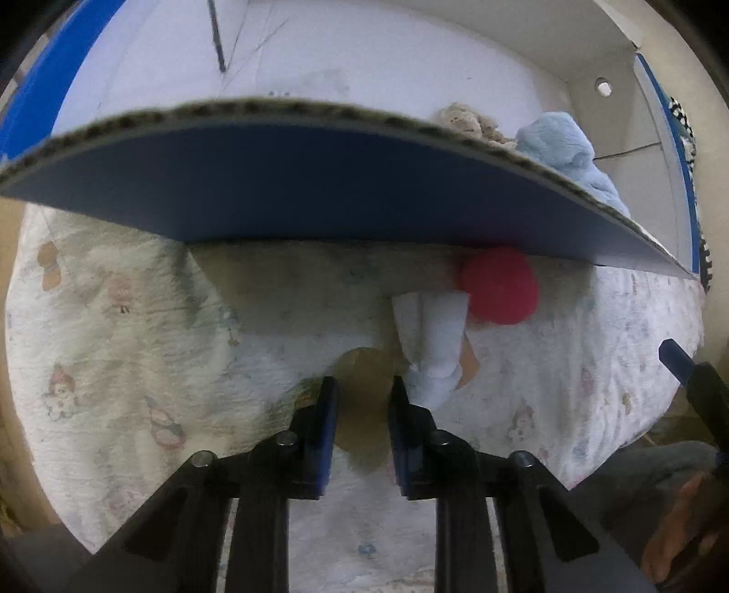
- the tan sock near <361, 413> observed depth: 120 mm
- depth of the surface at <392, 89>: 134 mm
- the surface at <532, 262> distance from lens: 169 mm
- lens-to-surface at <330, 287> distance: 129 mm
- distance camera to the surface at <372, 485>: 123 mm
